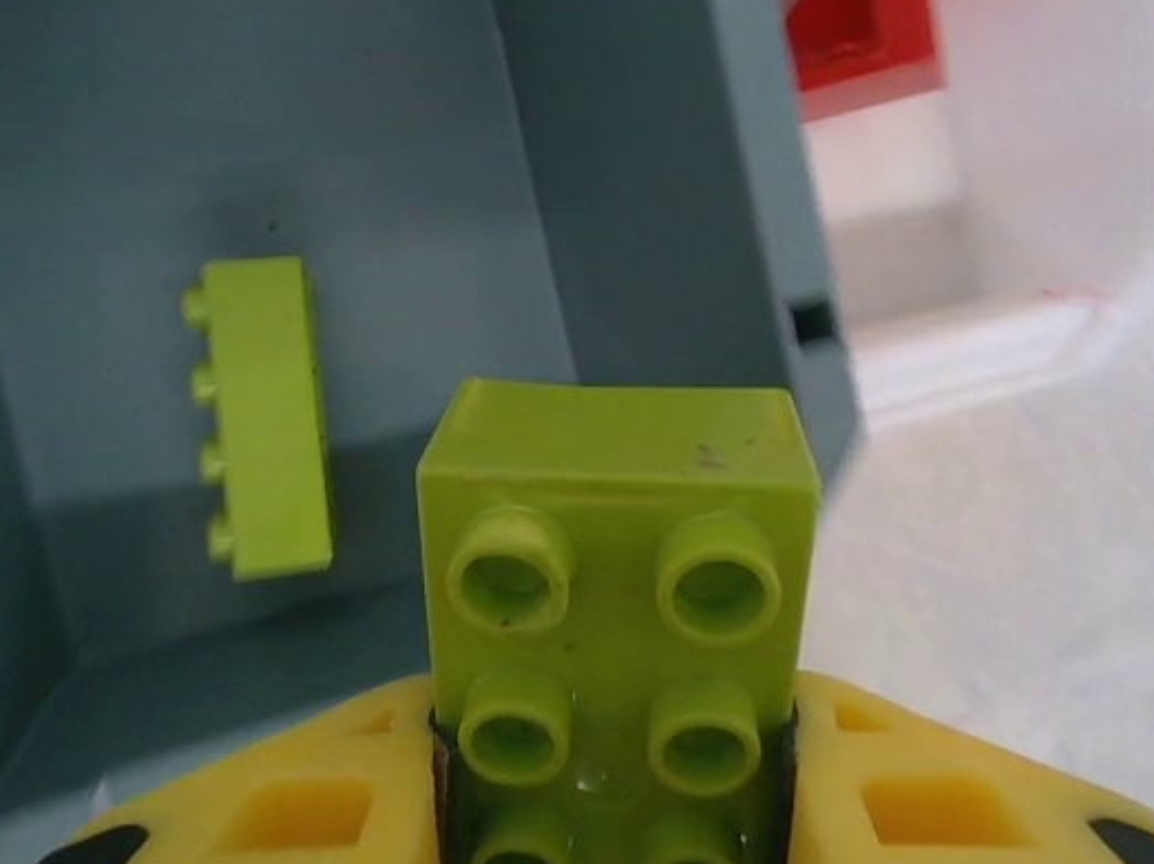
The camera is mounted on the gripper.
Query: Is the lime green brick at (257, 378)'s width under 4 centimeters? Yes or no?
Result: yes
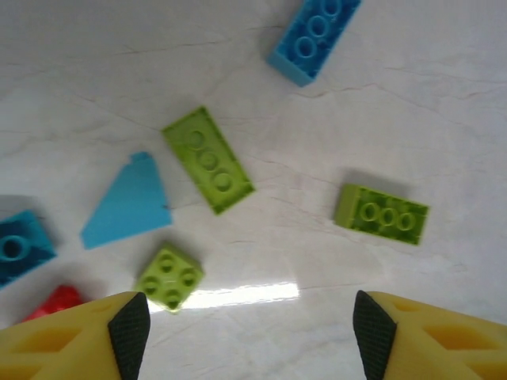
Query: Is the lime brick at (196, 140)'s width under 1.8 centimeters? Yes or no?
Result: no
